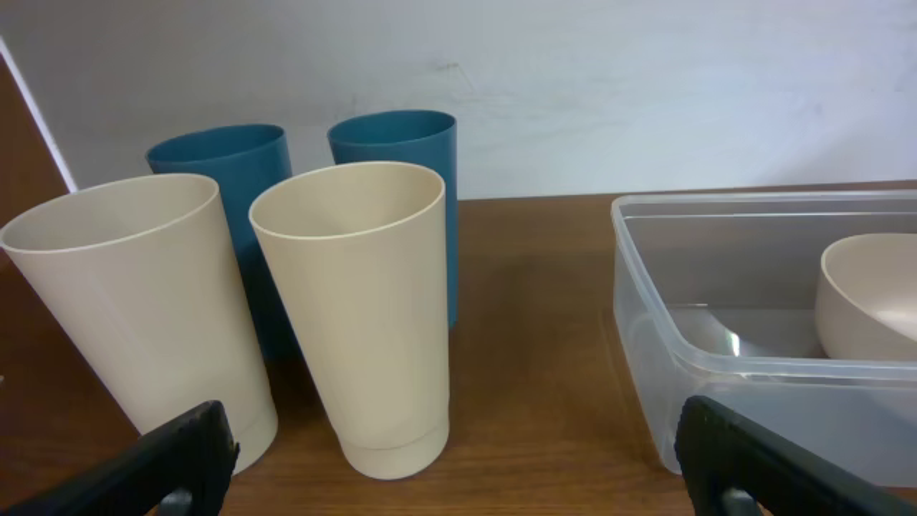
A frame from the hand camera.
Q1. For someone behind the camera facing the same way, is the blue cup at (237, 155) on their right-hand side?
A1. no

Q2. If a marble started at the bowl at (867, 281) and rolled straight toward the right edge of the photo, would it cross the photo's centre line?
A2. no

